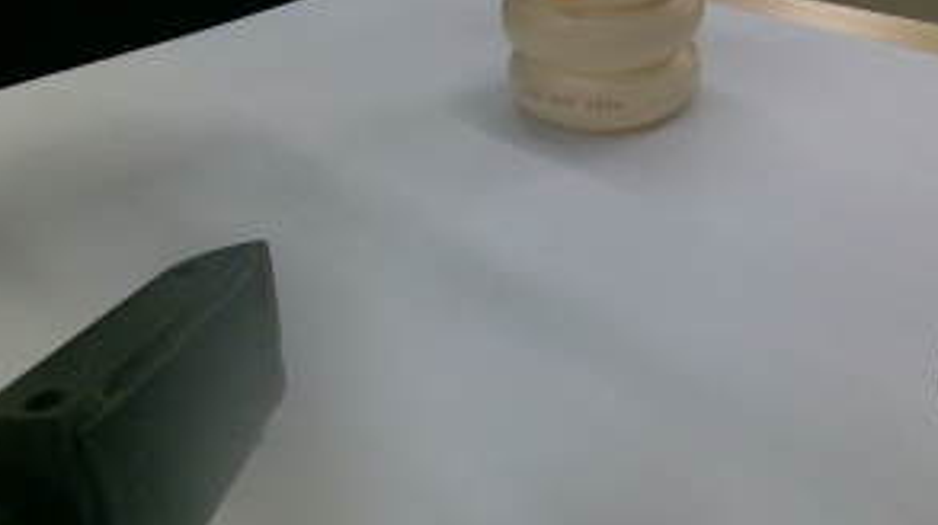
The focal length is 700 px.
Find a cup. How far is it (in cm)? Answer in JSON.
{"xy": [603, 4], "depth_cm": 30.7}
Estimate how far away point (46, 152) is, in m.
0.39
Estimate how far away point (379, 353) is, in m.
0.24
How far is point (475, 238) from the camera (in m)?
0.29
